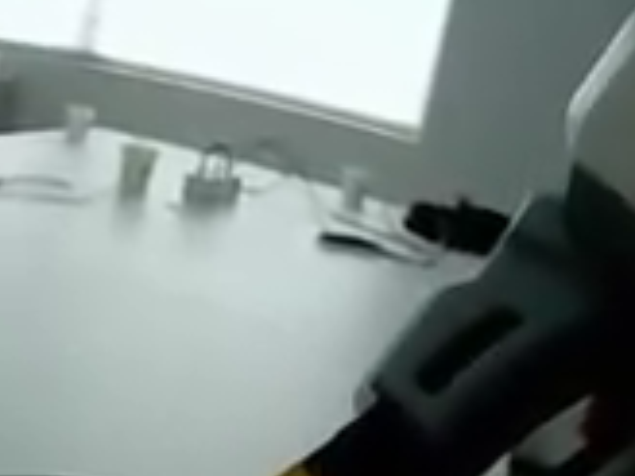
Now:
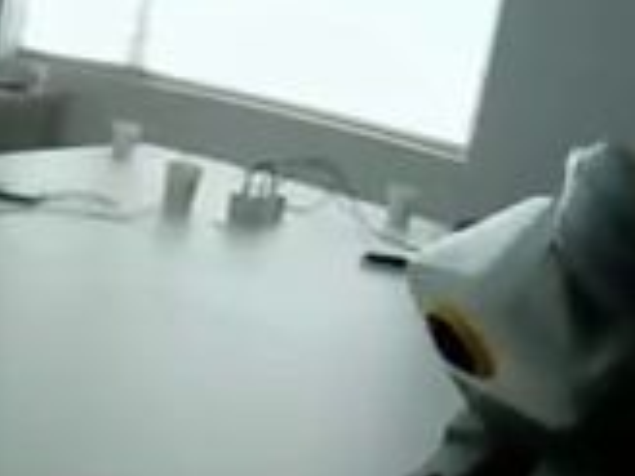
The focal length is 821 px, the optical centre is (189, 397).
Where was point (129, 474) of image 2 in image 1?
[96, 454]
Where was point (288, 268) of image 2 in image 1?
[244, 250]
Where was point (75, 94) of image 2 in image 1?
[27, 80]
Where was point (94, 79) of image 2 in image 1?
[47, 64]
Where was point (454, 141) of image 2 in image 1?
[407, 122]
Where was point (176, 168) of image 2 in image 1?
[130, 151]
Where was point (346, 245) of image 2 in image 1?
[302, 226]
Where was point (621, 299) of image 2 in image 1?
moved
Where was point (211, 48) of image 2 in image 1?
[163, 32]
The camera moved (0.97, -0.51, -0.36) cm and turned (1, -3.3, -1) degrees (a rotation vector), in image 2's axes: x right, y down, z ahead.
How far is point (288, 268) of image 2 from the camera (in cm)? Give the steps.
Match in image 1: (244, 250)
Lens distortion: small
Without the rotation = (244, 250) rotated by (-1, 3.3, 1) degrees = (294, 265)
Shift in x = 294 - 288 = 6 px, too small to triangulate
Depth ≈ 123.0 cm
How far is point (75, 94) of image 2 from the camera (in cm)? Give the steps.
Match in image 1: (27, 80)
Lens distortion: too large to triangulate
Depth ≈ 286.8 cm
